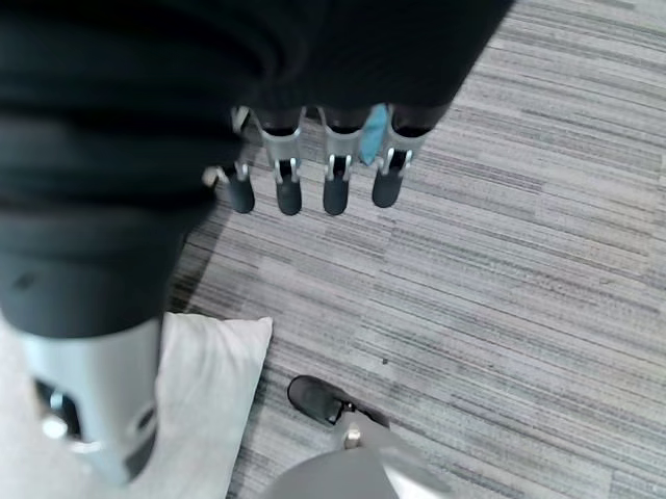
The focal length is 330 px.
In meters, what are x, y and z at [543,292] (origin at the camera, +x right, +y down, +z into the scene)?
(0.377, 0.046, 0.550)

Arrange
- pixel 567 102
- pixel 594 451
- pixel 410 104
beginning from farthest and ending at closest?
pixel 567 102 → pixel 594 451 → pixel 410 104

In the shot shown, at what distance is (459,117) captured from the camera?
26.62 inches

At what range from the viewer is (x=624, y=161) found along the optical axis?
604 millimetres

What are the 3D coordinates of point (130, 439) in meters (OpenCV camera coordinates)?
(-0.059, 0.055, 0.105)

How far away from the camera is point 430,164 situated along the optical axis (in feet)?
2.127

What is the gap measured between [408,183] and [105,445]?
62.9 centimetres

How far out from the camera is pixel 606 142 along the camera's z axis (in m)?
0.619

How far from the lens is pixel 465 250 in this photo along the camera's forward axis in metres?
0.585

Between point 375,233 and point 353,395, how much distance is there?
28.7 centimetres

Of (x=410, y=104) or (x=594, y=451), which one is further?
(x=594, y=451)

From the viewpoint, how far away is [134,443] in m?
0.107

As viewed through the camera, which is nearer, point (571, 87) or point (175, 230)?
point (175, 230)

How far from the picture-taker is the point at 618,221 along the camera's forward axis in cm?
57.2

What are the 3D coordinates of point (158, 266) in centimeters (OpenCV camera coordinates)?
(-3.8, 0.0, 7.8)

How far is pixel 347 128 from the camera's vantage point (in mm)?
135

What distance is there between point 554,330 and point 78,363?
25.08 inches

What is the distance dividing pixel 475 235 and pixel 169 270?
1.963ft

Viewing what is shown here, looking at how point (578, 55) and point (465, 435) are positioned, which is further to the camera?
point (578, 55)

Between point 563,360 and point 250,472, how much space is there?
1.713ft

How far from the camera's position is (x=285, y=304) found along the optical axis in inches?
23.10

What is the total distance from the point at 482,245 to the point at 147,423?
595 millimetres

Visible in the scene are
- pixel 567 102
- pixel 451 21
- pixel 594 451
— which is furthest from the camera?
pixel 567 102
